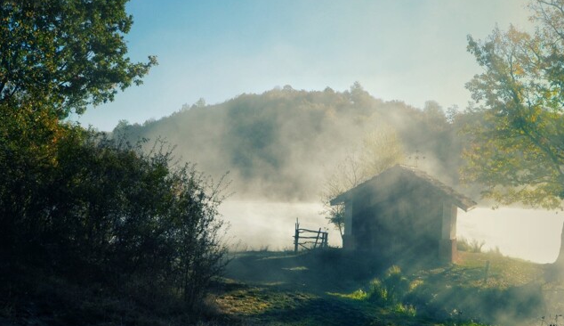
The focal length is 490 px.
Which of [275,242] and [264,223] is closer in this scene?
[275,242]

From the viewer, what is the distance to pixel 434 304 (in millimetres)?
20761

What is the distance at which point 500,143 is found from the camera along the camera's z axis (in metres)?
30.6

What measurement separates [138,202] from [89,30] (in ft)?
40.6

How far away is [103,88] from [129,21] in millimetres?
3424

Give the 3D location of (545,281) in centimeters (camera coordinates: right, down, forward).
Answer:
(1453, 657, 2740)

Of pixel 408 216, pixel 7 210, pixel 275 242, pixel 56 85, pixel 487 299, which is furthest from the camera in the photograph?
pixel 275 242

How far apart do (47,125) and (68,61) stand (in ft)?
23.1

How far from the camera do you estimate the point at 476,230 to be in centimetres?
5509

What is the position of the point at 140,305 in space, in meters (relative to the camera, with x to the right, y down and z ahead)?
(-2.92, 2.94, 10.00)

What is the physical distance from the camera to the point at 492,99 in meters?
30.7

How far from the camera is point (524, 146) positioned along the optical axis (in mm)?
30470

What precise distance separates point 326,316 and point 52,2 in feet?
49.1

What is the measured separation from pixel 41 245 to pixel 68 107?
12.5 metres

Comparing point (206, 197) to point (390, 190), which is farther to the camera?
point (390, 190)

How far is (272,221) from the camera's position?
2188 inches

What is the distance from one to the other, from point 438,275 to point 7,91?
72.7 ft

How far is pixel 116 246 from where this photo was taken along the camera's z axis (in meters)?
10.8

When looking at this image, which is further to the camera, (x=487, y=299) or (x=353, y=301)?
(x=487, y=299)

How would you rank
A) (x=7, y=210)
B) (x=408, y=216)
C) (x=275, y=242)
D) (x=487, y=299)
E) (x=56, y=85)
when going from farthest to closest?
1. (x=275, y=242)
2. (x=408, y=216)
3. (x=487, y=299)
4. (x=56, y=85)
5. (x=7, y=210)

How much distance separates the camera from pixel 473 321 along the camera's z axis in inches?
741

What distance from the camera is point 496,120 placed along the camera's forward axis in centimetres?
3085

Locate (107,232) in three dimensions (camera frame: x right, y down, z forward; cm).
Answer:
(-385, 154, 1074)
